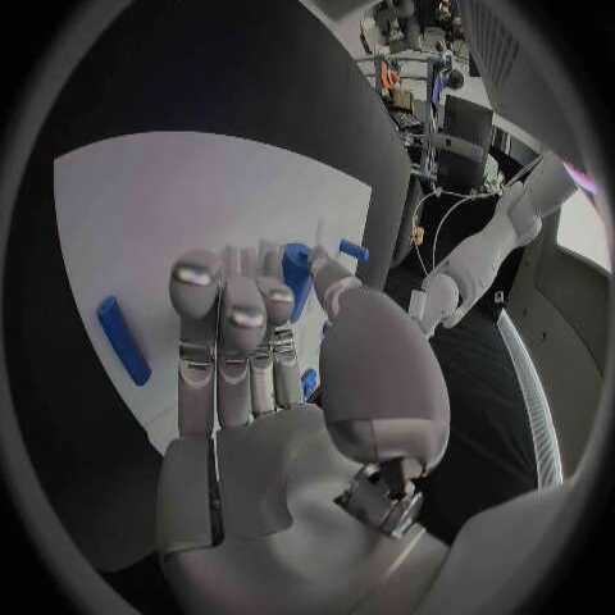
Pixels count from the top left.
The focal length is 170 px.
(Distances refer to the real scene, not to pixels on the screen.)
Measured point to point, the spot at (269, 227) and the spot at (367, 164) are 21.2cm apart.
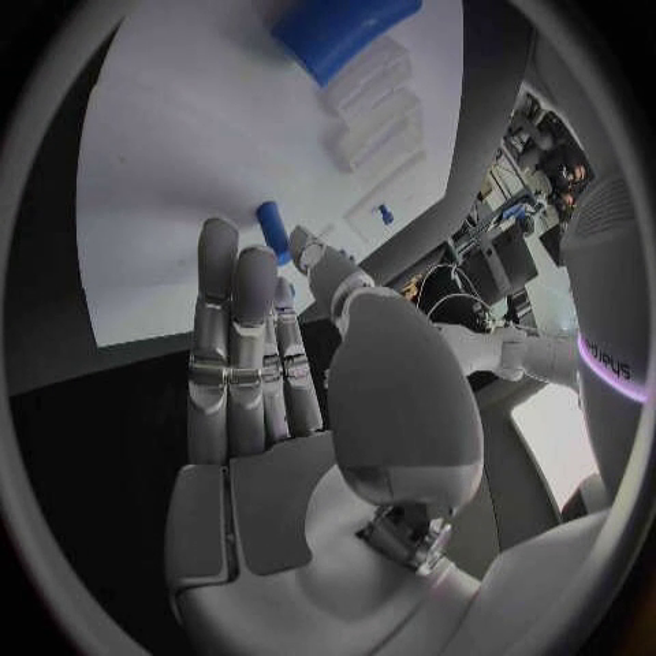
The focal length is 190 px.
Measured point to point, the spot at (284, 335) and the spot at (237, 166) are 9.3cm apart.
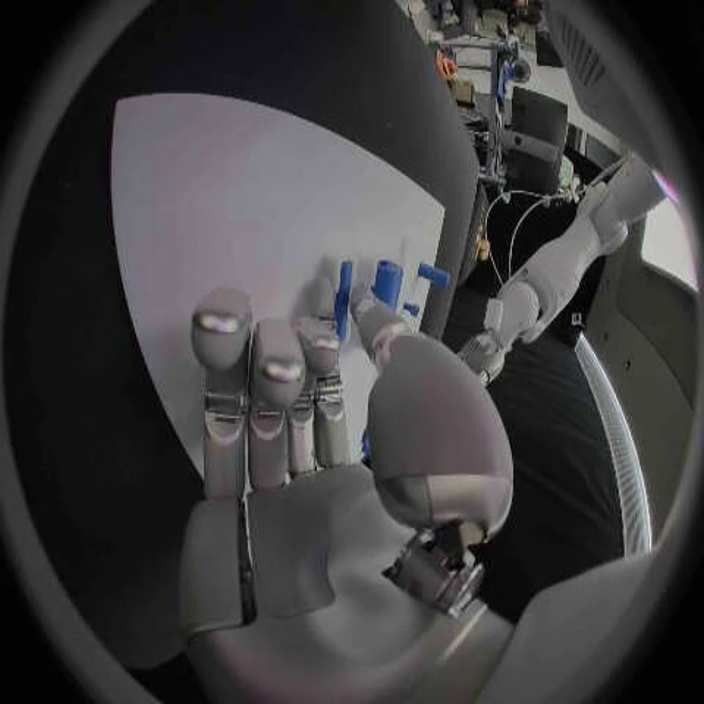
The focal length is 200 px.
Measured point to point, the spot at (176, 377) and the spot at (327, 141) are 14.1cm apart.
